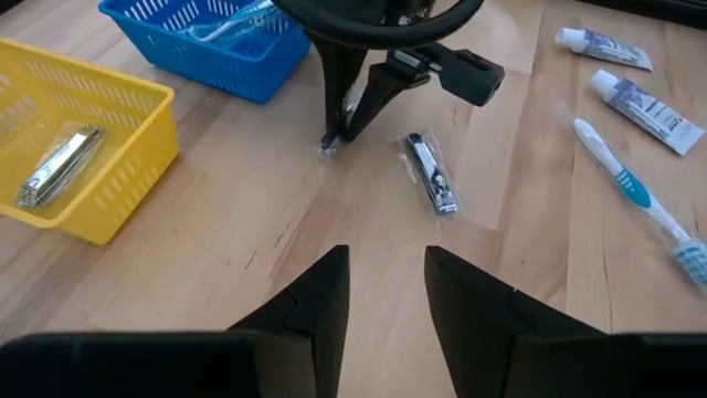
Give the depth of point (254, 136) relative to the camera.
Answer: Roughly 29.7 centimeters
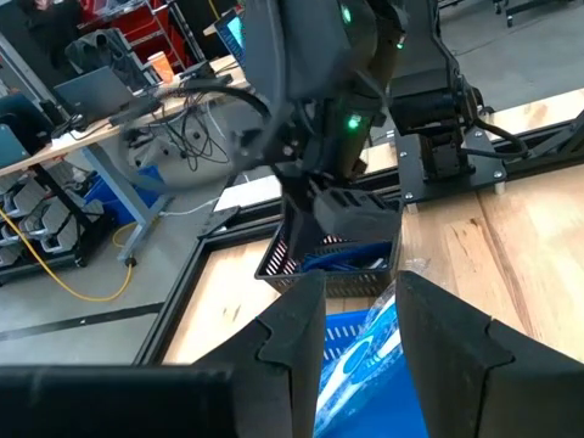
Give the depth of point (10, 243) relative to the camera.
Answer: Roughly 280.6 centimeters
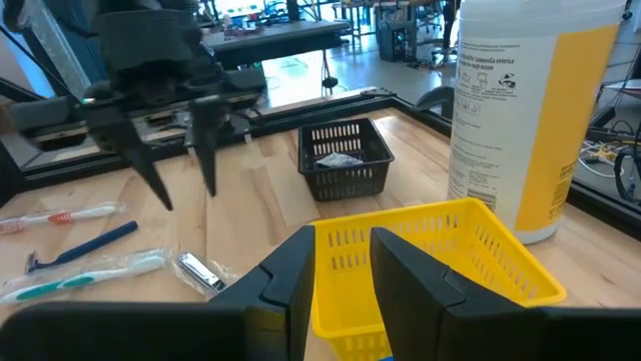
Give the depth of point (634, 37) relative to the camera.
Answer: Roughly 351.5 centimeters
